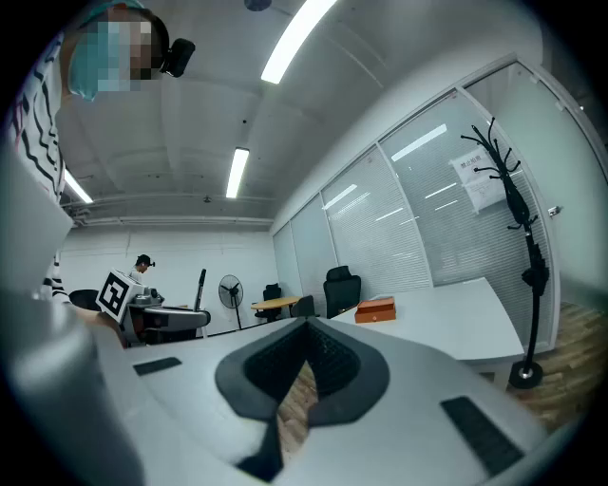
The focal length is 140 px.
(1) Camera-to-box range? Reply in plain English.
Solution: The estimated depth of the box from the camera is 2.8 ft.
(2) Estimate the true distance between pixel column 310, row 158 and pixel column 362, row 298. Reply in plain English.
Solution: The Euclidean distance from pixel column 310, row 158 to pixel column 362, row 298 measures 8.1 ft.
